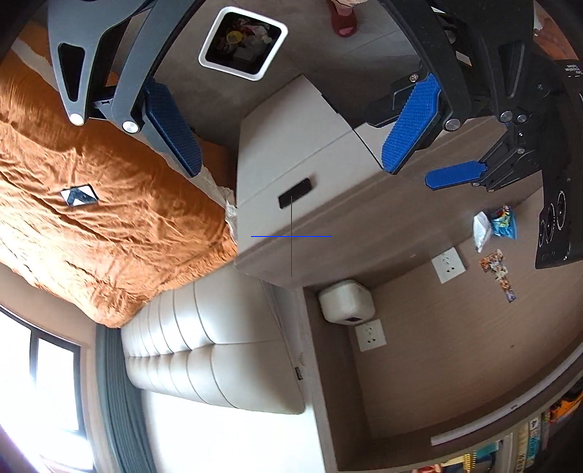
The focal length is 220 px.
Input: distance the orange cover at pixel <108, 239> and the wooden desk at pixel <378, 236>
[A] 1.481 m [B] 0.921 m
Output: [B]
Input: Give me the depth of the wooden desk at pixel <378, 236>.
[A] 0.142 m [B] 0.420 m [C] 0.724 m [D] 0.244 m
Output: [B]
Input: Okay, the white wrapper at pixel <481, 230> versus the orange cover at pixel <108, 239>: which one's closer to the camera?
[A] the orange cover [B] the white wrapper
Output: [B]
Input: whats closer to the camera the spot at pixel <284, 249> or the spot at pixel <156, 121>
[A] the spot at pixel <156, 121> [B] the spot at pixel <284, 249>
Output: [A]
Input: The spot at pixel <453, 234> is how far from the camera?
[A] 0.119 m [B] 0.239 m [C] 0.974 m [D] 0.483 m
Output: [D]
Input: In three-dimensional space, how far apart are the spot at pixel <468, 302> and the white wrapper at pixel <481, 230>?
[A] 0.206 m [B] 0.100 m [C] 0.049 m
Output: [A]
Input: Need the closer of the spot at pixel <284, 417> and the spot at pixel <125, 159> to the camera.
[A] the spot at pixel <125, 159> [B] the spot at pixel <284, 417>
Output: [A]
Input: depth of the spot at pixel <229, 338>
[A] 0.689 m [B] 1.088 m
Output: [A]
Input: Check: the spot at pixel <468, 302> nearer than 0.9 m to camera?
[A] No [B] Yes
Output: [B]
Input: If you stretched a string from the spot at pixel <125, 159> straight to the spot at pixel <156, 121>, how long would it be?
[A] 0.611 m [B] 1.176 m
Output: [A]
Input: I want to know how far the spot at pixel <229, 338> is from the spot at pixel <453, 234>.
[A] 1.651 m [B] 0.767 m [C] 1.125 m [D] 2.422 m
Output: [B]
